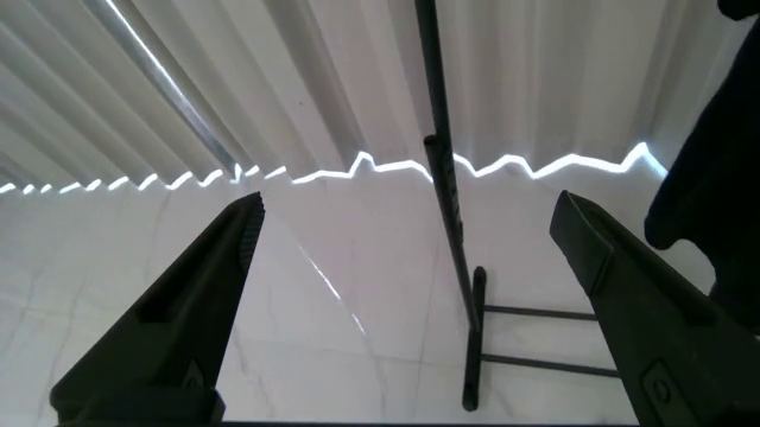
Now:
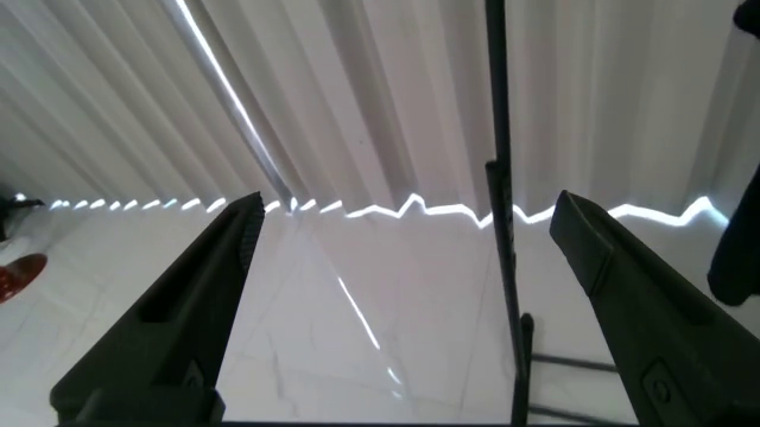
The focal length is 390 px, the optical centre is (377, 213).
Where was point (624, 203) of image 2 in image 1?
[569, 153]
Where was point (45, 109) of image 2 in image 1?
out of view
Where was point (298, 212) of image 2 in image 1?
[244, 179]
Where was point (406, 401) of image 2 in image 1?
[369, 359]
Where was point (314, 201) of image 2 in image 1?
[257, 167]
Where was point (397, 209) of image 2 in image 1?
[346, 169]
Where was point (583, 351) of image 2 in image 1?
[533, 298]
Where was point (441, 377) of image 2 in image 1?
[400, 336]
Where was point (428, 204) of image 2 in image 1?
[377, 162]
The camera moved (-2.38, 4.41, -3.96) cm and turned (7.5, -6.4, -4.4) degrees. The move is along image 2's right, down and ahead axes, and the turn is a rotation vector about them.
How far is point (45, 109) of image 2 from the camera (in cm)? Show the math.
In image 1: out of view, so can't triangulate
Depth ~ 162.0 cm
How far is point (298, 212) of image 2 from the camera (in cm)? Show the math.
In image 1: (244, 179)
Lens distortion: small
Corrected for the turn = (244, 179) rotated by (-7.5, 6.4, 4.4) degrees = (292, 222)
Shift in y = 222 - 212 = 10 px
Pixels from centre = 222 - 213 = 9 px
Depth = (focal length * move down - pixels from centre * move ahead) / shift = (390 * 4.41 - 9 * (-3.96)) / 10 = (1719.9 - (-35.64)) / 10 = 1755.54 / 10 = 175.6 cm
